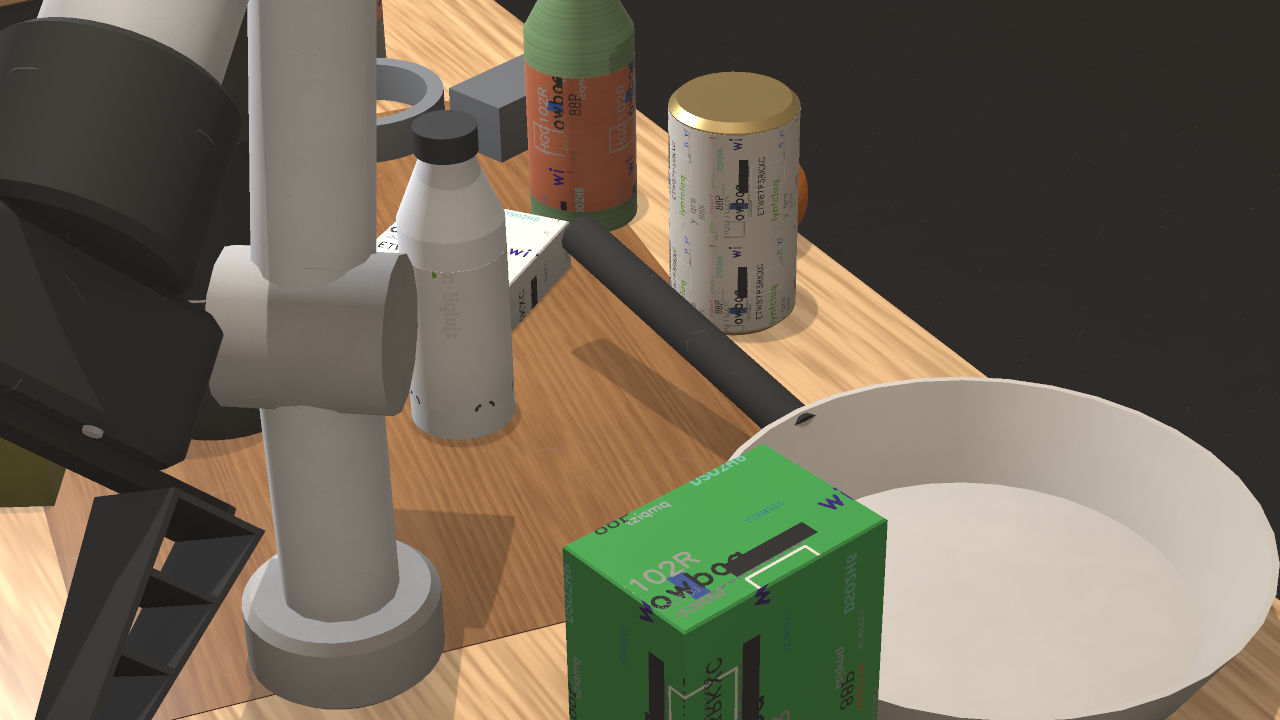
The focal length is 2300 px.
Between pixel (101, 588) and the pan at (1006, 527), which is nearer the lens? I'd say pixel (101, 588).
Between pixel (847, 98) and pixel (415, 400), which is nearer the lens? I'd say pixel (415, 400).
Between the can at (734, 198) and pixel (815, 492), which is nearer the lens? I'd say pixel (815, 492).
Depth reading at the bottle at (457, 283)? I need it in millimetres. 1064 mm.
